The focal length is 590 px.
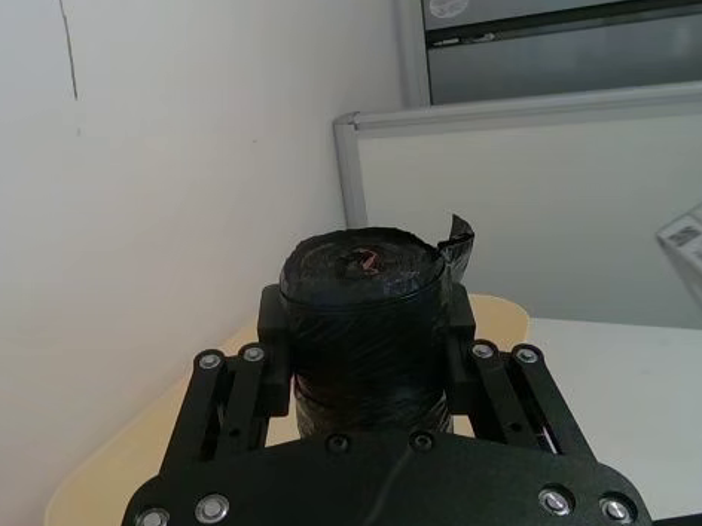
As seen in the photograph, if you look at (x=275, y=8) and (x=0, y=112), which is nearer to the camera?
(x=0, y=112)

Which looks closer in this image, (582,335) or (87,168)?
(87,168)

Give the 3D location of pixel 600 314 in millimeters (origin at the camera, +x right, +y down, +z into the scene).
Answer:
(296, 61, 697)

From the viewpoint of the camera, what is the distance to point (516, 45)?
31.19 inches

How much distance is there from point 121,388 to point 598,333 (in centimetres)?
46.7

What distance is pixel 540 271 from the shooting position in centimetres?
70.2

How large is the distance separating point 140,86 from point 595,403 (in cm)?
46.4

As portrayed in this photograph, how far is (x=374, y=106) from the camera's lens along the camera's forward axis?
80.7cm

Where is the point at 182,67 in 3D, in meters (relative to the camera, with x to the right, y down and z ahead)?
(-0.140, -0.162, 0.481)

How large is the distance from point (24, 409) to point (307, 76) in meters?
0.433

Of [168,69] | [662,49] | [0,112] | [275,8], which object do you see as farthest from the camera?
[662,49]

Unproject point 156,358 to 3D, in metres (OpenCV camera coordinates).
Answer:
(-0.168, 0.083, 0.504)

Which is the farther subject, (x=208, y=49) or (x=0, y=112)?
(x=208, y=49)

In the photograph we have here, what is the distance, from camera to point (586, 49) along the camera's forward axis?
765mm

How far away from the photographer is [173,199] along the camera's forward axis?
49.2cm

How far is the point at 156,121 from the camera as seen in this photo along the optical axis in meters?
0.463

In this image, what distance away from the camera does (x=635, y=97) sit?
585 mm

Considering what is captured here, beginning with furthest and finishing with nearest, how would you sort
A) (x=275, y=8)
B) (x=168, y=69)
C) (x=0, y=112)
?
(x=275, y=8) → (x=168, y=69) → (x=0, y=112)

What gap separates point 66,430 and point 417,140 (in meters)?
0.473

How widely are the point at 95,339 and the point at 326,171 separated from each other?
0.359 meters

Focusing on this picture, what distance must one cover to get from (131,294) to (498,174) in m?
0.422

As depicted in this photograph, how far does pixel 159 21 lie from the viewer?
1.482 feet

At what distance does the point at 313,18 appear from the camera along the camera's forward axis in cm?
64.8
